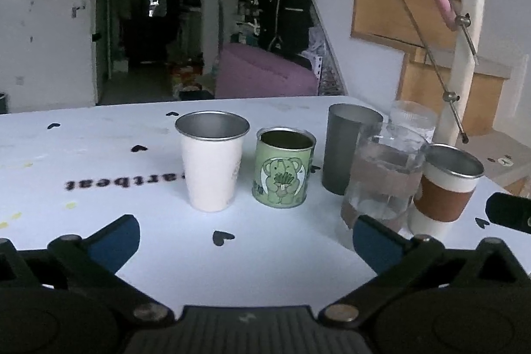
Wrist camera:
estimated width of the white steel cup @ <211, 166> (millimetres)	64
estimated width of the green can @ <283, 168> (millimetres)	63
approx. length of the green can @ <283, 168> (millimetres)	102
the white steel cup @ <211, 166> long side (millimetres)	114
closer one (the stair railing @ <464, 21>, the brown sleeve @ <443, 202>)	brown sleeve
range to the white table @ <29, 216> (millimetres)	310
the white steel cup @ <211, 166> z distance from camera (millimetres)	332
